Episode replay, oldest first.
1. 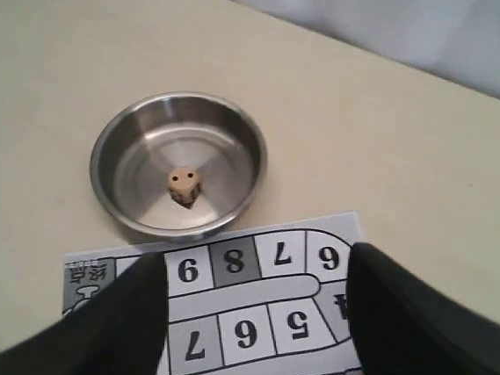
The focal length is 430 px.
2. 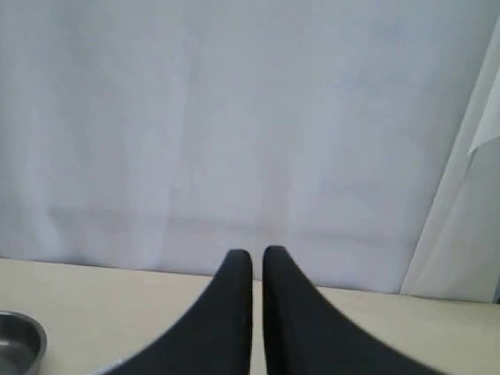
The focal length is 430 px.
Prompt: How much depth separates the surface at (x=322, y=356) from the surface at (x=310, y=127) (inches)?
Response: 26.9

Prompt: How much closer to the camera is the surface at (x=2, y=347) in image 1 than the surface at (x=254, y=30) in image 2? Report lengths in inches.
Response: 11.9

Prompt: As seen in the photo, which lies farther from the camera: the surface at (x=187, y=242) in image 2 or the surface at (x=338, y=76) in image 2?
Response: surface at (x=187, y=242) in image 2

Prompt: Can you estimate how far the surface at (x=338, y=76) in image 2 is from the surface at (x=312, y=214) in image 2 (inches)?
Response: 10.1

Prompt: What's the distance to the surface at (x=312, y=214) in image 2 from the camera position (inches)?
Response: 31.9

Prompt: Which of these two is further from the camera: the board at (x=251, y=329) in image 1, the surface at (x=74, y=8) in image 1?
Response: surface at (x=74, y=8) in image 1

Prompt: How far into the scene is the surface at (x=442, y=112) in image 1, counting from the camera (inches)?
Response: 21.0

